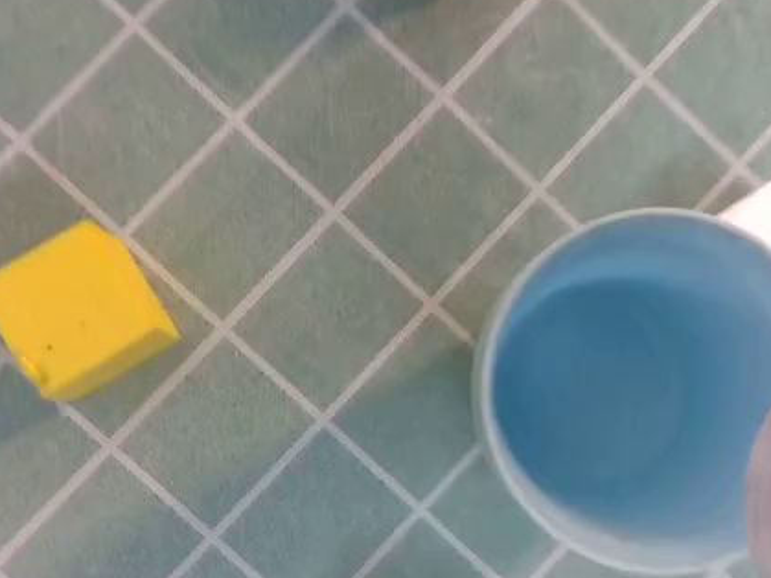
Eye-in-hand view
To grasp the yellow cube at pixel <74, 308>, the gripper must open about 0.038 m.
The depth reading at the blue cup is 0.329 m.
